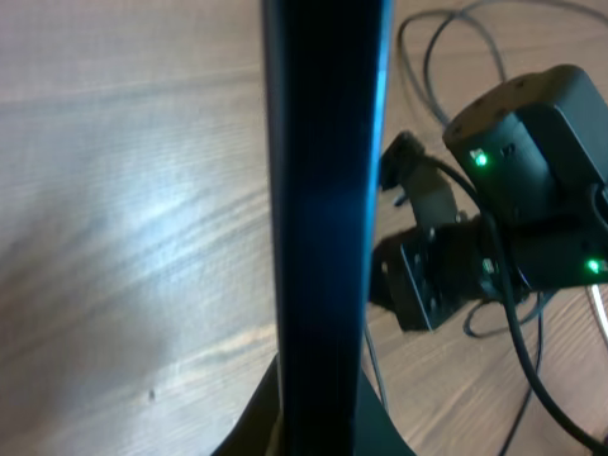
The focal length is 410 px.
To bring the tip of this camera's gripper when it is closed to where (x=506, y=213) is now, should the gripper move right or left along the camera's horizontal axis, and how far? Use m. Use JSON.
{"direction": "right", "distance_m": 0.107}

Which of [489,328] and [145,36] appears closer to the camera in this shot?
[145,36]

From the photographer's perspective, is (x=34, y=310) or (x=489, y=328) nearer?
(x=34, y=310)

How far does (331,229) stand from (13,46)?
1.120 ft

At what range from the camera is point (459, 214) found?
309mm

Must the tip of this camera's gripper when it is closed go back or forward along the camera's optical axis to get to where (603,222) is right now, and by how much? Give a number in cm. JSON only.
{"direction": "forward", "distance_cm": 9.1}

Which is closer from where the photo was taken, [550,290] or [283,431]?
[283,431]

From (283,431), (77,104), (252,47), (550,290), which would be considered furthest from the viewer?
(252,47)

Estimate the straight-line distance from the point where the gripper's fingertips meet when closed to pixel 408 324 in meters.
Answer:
0.20

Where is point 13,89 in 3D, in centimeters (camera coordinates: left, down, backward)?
(19.8, -9.5, -28.8)

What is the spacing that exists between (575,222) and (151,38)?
0.33 meters

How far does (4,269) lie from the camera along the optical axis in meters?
0.27

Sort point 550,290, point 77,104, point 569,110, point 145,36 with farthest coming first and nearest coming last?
point 145,36 → point 77,104 → point 550,290 → point 569,110

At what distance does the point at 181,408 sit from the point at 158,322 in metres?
0.07

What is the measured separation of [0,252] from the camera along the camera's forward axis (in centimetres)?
27.3

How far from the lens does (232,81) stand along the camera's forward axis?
0.36 meters

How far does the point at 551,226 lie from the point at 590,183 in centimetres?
3.5

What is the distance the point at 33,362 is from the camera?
27.3cm

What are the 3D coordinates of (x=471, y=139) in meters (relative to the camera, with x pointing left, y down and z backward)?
(-0.084, -0.044, -0.202)

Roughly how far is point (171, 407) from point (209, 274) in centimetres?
10.2

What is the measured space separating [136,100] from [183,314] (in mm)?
170

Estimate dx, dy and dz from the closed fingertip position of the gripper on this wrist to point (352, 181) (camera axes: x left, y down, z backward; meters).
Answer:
(-0.002, -0.039, 0.050)

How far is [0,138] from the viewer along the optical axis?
0.28m

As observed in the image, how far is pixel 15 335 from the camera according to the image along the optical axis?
0.887 feet

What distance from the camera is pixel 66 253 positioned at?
0.29m

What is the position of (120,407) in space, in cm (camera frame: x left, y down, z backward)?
(12.8, 12.6, -29.3)

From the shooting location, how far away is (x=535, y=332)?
51.8cm
